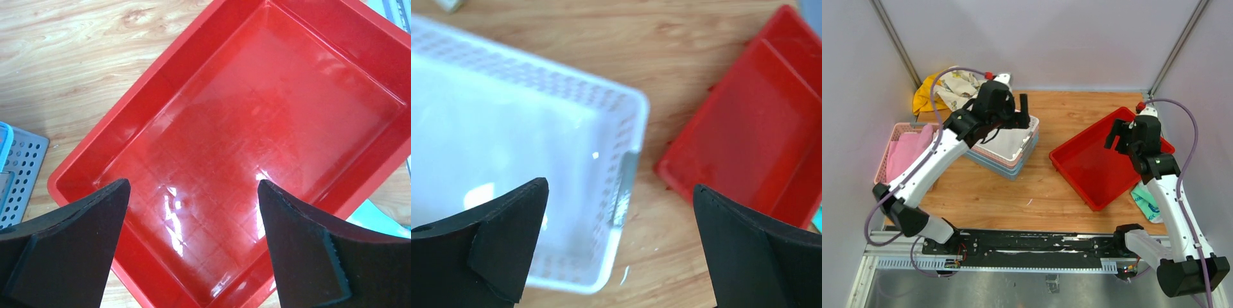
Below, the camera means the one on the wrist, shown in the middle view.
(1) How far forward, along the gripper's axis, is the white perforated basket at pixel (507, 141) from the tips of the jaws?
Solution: 18.7 centimetres or so.
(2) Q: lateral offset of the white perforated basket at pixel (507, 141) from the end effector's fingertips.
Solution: Best guess: 18.3 centimetres to the left.
